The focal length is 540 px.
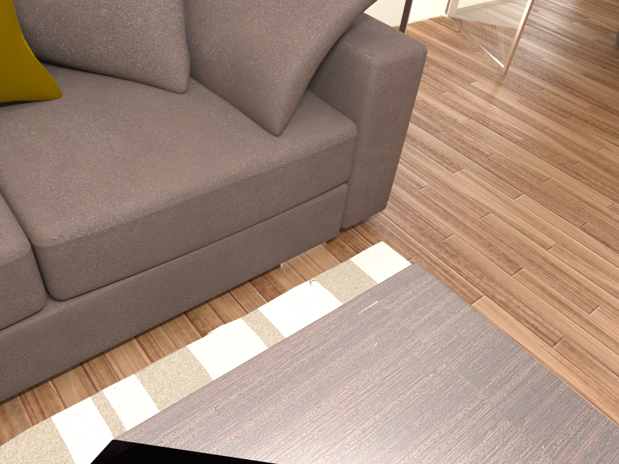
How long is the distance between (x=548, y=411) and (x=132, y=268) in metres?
1.04

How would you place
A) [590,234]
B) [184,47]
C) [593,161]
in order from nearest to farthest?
[184,47]
[590,234]
[593,161]

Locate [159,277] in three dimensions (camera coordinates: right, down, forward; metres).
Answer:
(-0.43, 0.13, 1.53)

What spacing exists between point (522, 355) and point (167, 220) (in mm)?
909

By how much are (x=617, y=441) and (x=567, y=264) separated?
4.29ft

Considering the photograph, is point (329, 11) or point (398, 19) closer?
point (329, 11)

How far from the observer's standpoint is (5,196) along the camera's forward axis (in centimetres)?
132

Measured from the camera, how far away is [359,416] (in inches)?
37.2

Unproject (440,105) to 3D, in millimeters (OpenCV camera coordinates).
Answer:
(746, -722, 3055)

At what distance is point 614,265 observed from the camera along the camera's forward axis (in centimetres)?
219

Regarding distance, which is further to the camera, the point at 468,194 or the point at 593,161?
the point at 593,161

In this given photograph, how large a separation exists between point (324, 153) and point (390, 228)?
64 cm

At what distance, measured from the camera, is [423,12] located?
416 cm

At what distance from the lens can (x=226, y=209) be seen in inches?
60.2

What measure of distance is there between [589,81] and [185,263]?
3.16 m

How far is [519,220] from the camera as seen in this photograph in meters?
2.34

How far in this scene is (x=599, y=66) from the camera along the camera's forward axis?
3758mm

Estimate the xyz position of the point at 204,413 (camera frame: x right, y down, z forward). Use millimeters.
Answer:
(-180, 311, 917)

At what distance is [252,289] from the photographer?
6.16 feet

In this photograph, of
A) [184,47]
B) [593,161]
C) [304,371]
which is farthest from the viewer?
[593,161]

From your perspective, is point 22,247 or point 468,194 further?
point 468,194

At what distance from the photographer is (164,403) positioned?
152 centimetres

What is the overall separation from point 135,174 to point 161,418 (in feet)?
2.29
